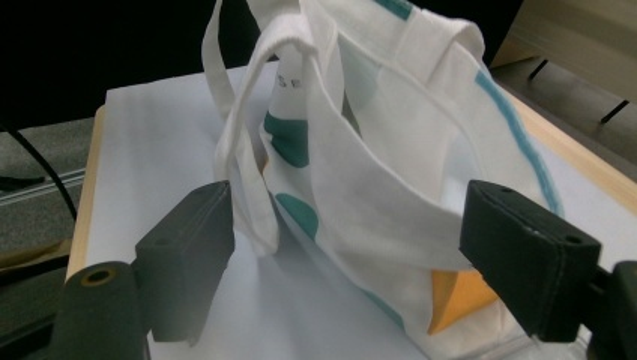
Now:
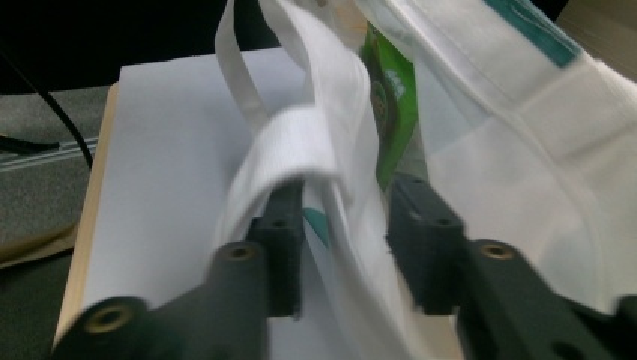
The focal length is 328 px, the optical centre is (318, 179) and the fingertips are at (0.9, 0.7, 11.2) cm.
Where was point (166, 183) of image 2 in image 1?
[154, 186]
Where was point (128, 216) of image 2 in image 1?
[120, 217]
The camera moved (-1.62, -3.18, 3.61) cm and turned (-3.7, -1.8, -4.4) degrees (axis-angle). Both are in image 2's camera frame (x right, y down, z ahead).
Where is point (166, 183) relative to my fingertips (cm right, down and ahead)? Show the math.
In image 1: (154, 186)
Lens distortion: small
Corrected for the turn = (154, 186) rotated by (3.7, 1.8, 4.4) degrees = (167, 153)
Parallax in y = 153 - 183 = -30 px
Pixels from centre = 153 - 179 = -26 px
Depth = (focal length * move down - pixels from centre * move ahead) / parallax = (328 * (-3.18) - (-26) * 3.61) / (-30) = (-1043.04 - (-93.86)) / (-30) = -949.18 / (-30) = 31.6 cm
Right of the camera = (x - centre x) * depth / focal length = (166 - 318) * 31.6 / 328 = -14.6 cm
Down from the camera = (y - centre y) * depth / focal length = (183 - 179) * 31.6 / 328 = 0.4 cm
From the fingertips = (right, down, depth) - fingertips = (-14.6, 0.4, 31.6) - (0.9, 0.7, 11.2) = (-15.5, -0.3, 20.4) cm
Between the fingers? no
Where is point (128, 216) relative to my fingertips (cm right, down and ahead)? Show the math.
In image 1: (120, 217)
Lens distortion: small
Corrected for the turn = (120, 217) rotated by (3.7, 1.8, 4.4) degrees = (133, 181)
Parallax in y = 181 - 216 = -35 px
Pixels from centre = 181 - 179 = 2 px
Depth = (focal length * move down - pixels from centre * move ahead) / parallax = (328 * (-3.18) - 2 * 3.61) / (-35) = (-1043.04 - 7.22) / (-35) = -1050.26 / (-35) = 30.0 cm
Right of the camera ~ -17.5 cm
Down from the camera ~ 3.5 cm
From the fingertips = (right, down, depth) - fingertips = (-17.5, 3.5, 30.0) - (0.9, 0.7, 11.2) = (-18.4, 2.8, 18.8) cm
Between the fingers? no
